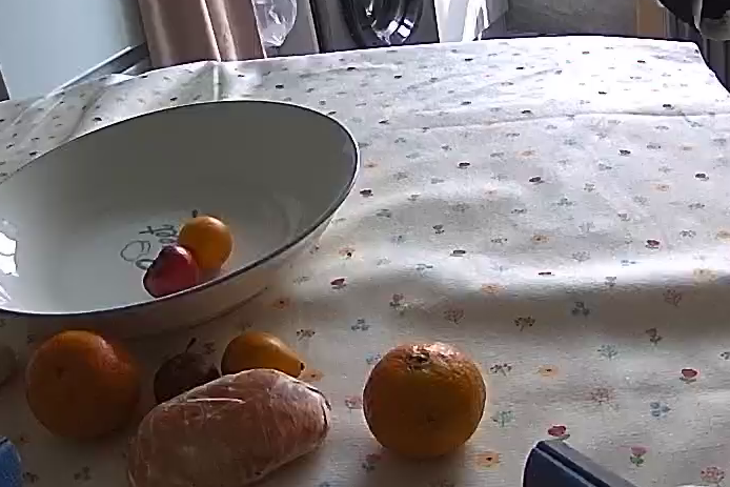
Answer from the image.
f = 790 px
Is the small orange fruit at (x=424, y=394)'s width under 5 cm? yes
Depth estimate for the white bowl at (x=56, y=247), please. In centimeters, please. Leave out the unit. 40.5
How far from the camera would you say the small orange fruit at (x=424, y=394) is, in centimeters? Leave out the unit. 23.6
